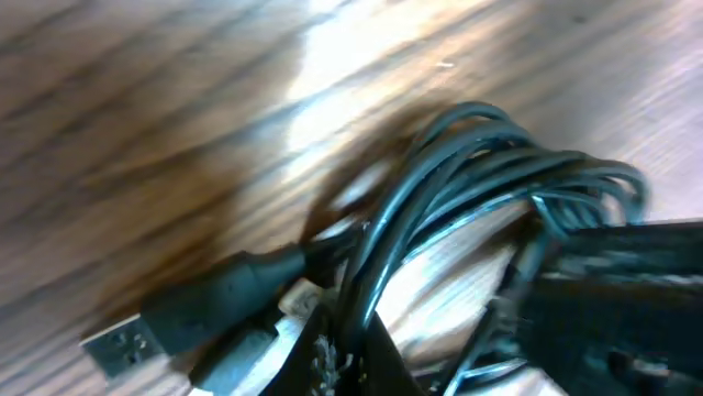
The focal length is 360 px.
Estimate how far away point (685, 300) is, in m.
0.054
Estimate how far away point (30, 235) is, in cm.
6.8
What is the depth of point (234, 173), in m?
0.080
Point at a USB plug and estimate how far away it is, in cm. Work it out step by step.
Location: (122, 347)
Endpoints: (94, 361), (147, 332)
Span in pixels = √((147 − 94)² + (361 − 332)²) = 60 px
Actual span ≈ 1.3 cm
Depth = focal length × actual span / span in pixels = 360 × 1.3 / 60 = 7.8 cm
